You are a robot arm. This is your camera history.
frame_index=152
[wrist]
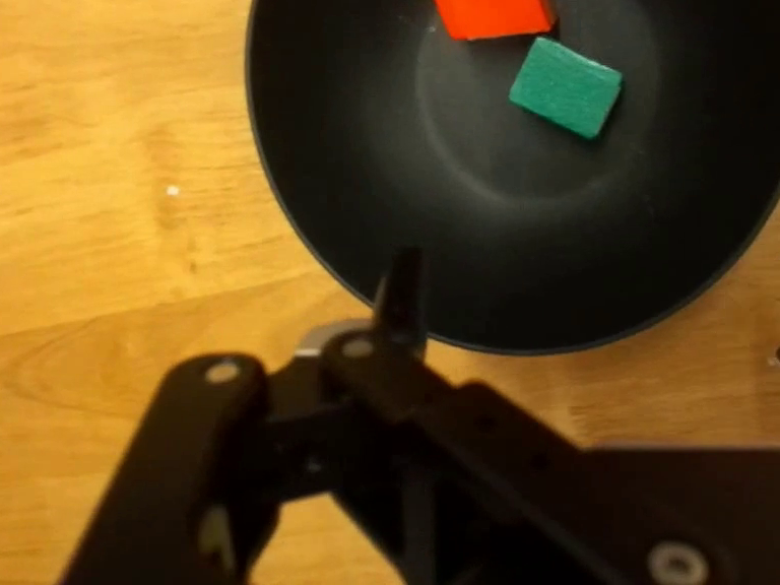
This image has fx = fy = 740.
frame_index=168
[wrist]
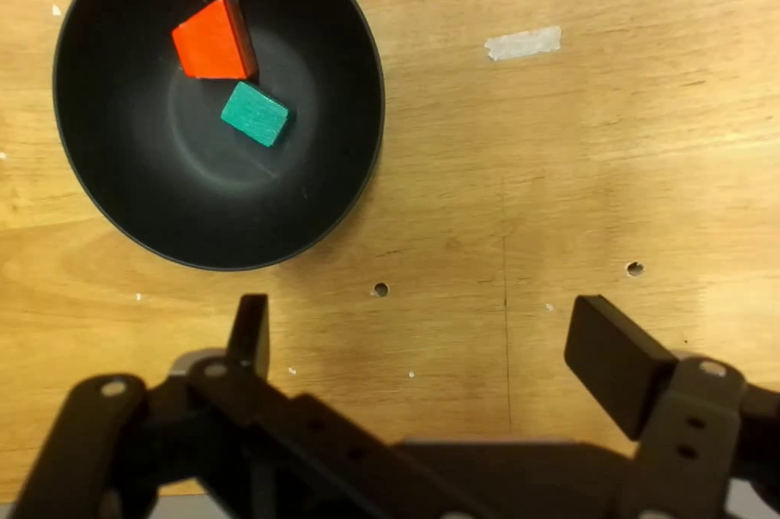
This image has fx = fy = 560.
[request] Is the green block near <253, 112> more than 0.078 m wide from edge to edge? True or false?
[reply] false
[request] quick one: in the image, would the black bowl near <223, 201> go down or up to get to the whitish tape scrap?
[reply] up
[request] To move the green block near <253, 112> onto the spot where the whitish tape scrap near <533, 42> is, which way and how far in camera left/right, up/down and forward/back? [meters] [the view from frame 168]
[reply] 0.158 m right, 0.043 m up and 0.012 m forward
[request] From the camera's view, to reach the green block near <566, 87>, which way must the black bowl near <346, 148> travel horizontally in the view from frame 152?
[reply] right
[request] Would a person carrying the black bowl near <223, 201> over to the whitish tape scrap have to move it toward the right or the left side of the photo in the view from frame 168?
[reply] right
